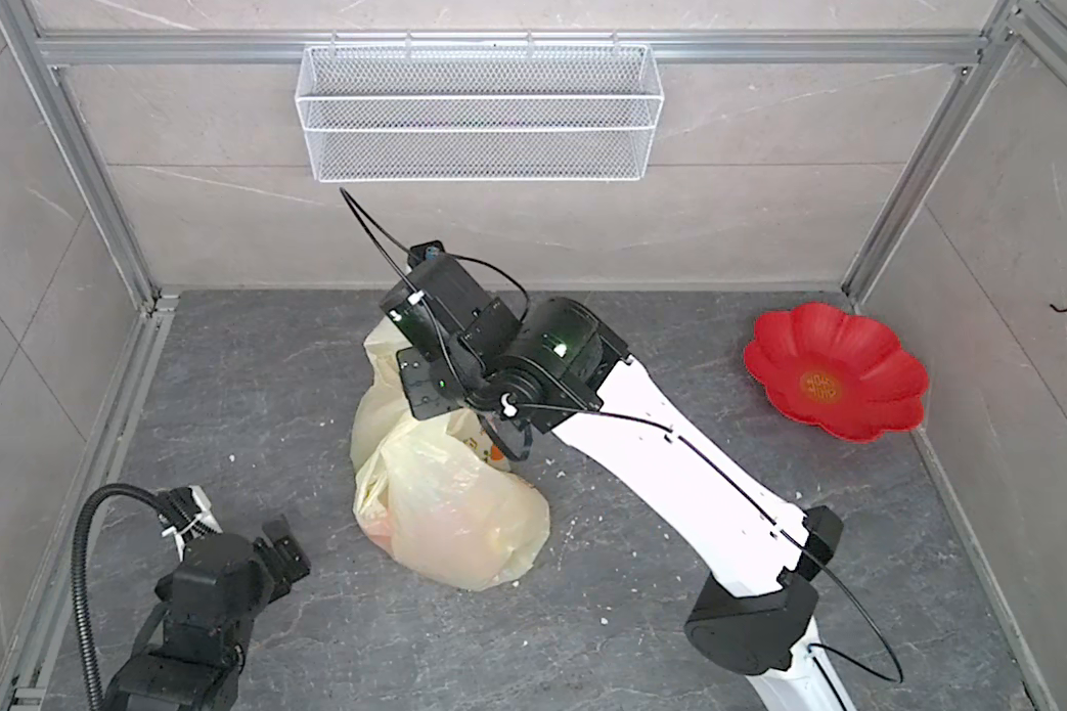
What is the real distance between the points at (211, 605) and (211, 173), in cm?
70.3
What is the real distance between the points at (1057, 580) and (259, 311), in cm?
112.6
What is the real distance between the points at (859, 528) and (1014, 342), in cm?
30.2
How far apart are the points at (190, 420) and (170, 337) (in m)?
0.17
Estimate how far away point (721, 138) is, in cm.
105.2
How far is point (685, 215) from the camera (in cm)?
116.2
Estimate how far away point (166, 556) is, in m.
0.94
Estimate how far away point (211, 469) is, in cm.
102.0
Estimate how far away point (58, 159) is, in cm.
101.9
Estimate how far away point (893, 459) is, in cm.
103.7
